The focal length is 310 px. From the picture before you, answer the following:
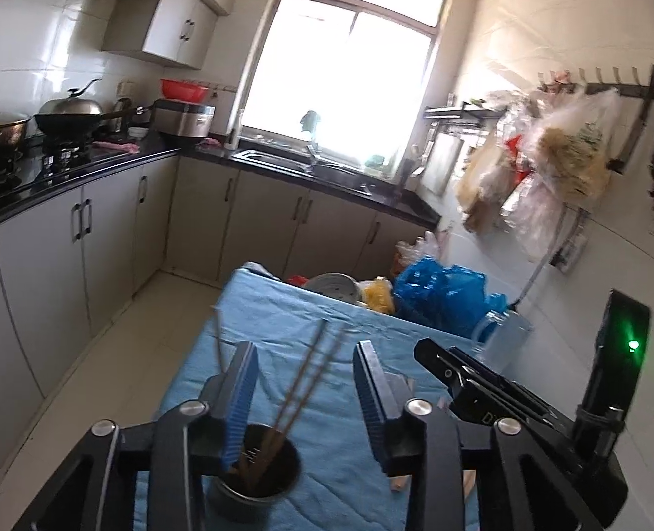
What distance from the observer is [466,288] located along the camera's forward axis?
0.850m

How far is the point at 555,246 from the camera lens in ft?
2.276

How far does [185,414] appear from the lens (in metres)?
0.071

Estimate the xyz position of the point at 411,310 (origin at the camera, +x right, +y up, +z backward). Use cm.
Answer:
(27.7, -14.5, -96.4)

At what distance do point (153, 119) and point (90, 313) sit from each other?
102.6cm

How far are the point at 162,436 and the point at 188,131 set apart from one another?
1.603 m

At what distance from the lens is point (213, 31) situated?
59.21 inches

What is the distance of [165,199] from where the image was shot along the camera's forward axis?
141.9 cm

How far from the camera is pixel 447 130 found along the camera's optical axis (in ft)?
5.264

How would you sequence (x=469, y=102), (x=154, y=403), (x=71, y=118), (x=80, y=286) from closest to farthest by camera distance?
(x=71, y=118)
(x=80, y=286)
(x=154, y=403)
(x=469, y=102)

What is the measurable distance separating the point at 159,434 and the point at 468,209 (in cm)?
124.2

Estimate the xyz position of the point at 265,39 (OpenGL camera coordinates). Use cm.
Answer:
(-38.8, 154.8, -164.6)

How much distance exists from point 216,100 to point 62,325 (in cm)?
165.2

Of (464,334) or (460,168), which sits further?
(460,168)

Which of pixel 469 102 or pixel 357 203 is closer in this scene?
pixel 469 102

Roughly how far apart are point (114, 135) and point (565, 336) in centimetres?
197.4

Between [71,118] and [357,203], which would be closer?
[71,118]

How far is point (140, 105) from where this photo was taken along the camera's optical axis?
4.924 feet

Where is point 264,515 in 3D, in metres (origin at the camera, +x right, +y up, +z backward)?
(-0.059, -0.257, -0.231)

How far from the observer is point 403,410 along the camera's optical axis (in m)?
0.078

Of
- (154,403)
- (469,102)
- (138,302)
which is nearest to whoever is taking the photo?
(154,403)

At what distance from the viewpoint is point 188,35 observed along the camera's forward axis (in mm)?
1272

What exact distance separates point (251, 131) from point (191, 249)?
92.7 cm
